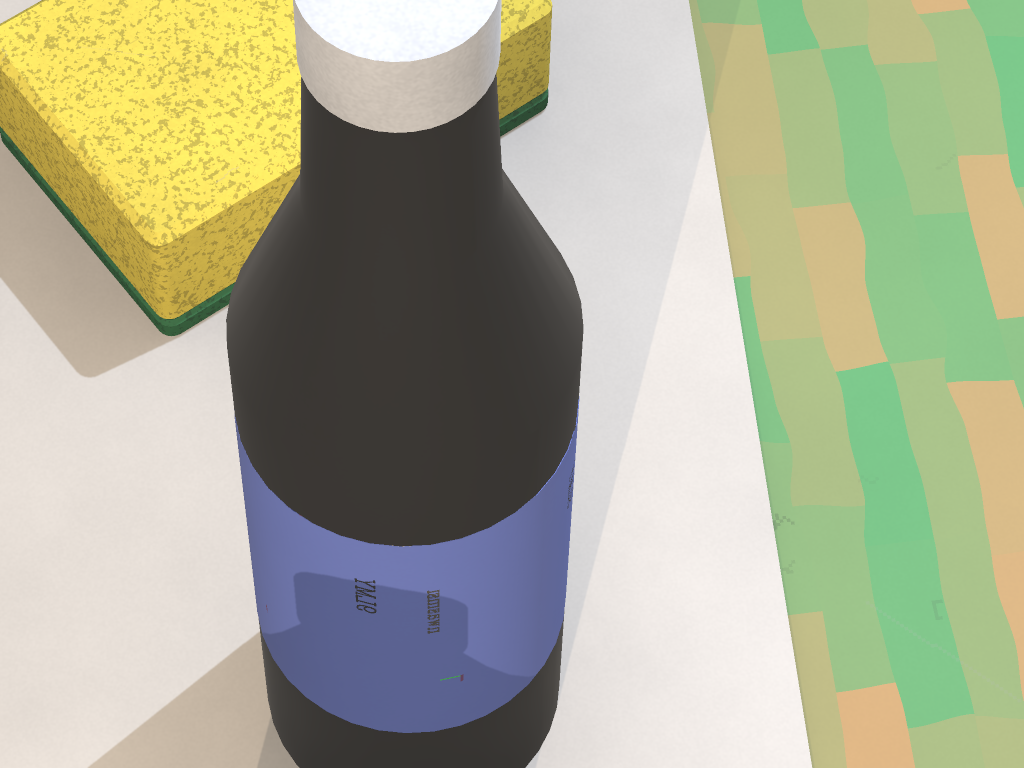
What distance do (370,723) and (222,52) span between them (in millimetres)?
164

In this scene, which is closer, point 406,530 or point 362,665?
point 406,530

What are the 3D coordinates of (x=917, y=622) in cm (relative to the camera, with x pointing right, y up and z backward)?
(8.5, -5.0, -65.8)

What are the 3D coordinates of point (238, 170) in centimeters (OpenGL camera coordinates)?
(-5.8, 4.5, -66.5)

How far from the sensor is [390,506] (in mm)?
522

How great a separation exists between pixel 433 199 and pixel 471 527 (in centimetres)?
8.0

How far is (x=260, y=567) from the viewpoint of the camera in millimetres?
576

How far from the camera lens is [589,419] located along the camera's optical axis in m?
0.68

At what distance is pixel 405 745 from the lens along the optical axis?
1.977 ft

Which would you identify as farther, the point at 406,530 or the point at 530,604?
the point at 530,604

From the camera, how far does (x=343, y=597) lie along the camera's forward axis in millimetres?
554

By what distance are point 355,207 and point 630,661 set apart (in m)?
0.20

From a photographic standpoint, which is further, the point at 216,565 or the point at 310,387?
the point at 216,565

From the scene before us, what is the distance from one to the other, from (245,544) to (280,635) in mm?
76

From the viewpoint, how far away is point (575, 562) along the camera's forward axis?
0.66m

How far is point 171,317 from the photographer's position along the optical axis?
0.68m

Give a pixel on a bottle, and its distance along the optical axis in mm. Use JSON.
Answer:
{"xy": [406, 406], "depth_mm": 504}

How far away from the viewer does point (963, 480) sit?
67.5 cm
